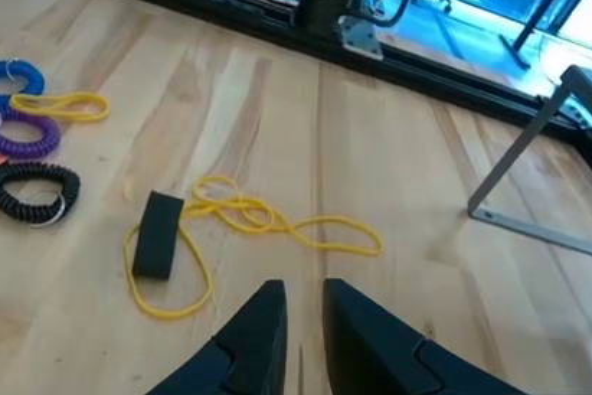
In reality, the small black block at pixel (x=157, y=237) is 0.021 metres wide.
